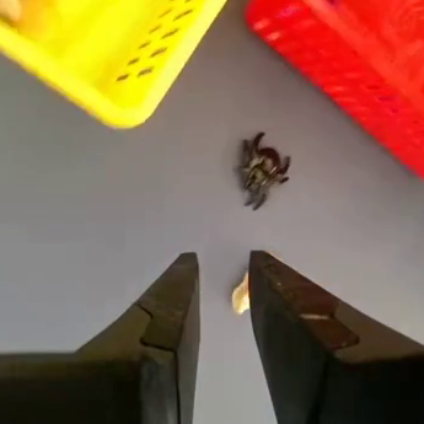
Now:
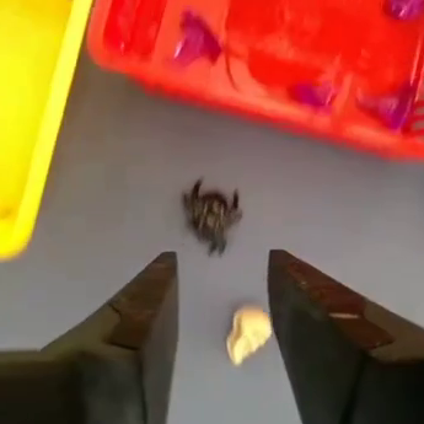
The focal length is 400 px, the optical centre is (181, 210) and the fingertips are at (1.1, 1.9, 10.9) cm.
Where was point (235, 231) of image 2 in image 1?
[275, 191]
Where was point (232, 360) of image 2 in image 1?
[230, 311]
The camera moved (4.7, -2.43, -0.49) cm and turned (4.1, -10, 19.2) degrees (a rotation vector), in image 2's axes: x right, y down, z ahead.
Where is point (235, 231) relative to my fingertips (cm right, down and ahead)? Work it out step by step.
Same point in image 1: (275, 191)
Lens distortion: small
Without the rotation = (275, 191) rotated by (-4.1, 10, -19.2) degrees = (343, 175)
Disparity in x = 343 - 235 = 108 px
Pixels from centre = 343 - 181 = 162 px
Depth = (focal length * move right - pixels from centre * move ahead) / disparity = (400 * 4.7 - 162 * (-0.49)) / 108 = (1880 - (-79.38)) / 108 = 1959.38 / 108 = 18.1 cm
Right of the camera = (x - centre x) * depth / focal length = (235 - 181) * 18.1 / 400 = 2.4 cm
Down from the camera = (y - centre y) * depth / focal length = (231 - 210) * 18.1 / 400 = 1.0 cm
From the fingertips = (right, down, depth) - fingertips = (2.4, 1.0, 18.1) - (1.1, 1.9, 10.9) = (1.3, -0.9, 7.2) cm
Between the fingers? no
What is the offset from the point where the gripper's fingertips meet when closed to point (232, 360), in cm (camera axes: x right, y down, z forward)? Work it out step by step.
Same point in image 1: (230, 311)
Lens distortion: small
Without the rotation = (230, 311) rotated by (-4.1, 10, -19.2) degrees = (342, 311)
Disparity in x = 342 - 232 = 110 px
Pixels from centre = 342 - 181 = 161 px
Depth = (focal length * move right - pixels from centre * move ahead) / disparity = (400 * 4.7 - 161 * (-0.49)) / 110 = (1880 - (-78.89)) / 110 = 1958.89 / 110 = 17.8 cm
Right of the camera = (x - centre x) * depth / focal length = (232 - 181) * 17.8 / 400 = 2.3 cm
Down from the camera = (y - centre y) * depth / focal length = (360 - 210) * 17.8 / 400 = 6.7 cm
From the fingertips = (right, down, depth) - fingertips = (2.3, 6.7, 17.8) - (1.1, 1.9, 10.9) = (1.2, 4.8, 6.9) cm
Between the fingers? no
